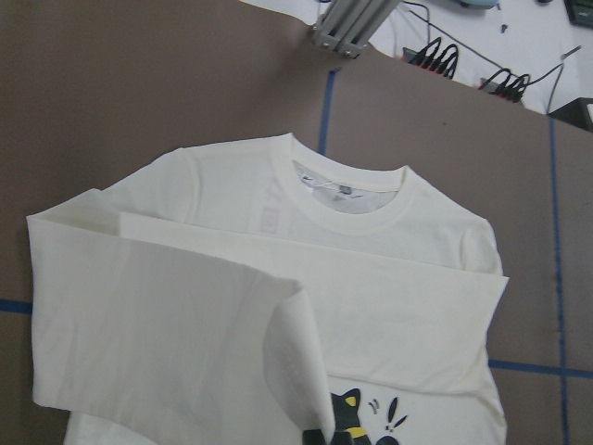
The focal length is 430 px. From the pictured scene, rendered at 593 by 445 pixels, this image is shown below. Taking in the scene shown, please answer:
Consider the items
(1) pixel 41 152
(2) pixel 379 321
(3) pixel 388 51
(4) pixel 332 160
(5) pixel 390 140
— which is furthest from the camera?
(3) pixel 388 51

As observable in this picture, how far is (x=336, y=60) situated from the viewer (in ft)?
1.890

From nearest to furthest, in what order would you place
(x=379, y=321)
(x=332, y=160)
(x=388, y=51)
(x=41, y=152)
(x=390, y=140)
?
(x=41, y=152), (x=379, y=321), (x=332, y=160), (x=390, y=140), (x=388, y=51)

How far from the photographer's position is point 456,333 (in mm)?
531

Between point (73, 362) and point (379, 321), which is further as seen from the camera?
point (379, 321)

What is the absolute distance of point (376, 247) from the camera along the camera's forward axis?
526 mm

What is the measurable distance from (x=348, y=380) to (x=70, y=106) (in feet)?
1.340

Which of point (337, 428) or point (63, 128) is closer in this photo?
point (63, 128)

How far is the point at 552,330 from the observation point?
1.969 feet

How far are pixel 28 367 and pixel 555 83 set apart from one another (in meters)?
1.026

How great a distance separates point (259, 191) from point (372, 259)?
157mm

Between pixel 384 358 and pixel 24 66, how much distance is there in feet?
1.602

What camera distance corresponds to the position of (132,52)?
1.556ft

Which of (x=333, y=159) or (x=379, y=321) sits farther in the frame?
(x=333, y=159)

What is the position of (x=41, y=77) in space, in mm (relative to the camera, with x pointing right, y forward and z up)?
(-257, 432, 149)

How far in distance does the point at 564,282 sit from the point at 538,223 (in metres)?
0.092

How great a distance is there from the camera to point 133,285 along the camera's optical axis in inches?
14.51

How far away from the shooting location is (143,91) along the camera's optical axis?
18.42 inches

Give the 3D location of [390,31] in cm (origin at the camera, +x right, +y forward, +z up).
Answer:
(16.5, 75.9, 34.0)

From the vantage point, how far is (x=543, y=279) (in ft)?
2.025

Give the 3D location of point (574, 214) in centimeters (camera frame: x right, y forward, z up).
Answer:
(43.8, 67.7, 1.6)

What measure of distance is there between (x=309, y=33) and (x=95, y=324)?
43.6cm

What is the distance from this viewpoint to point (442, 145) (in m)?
0.610
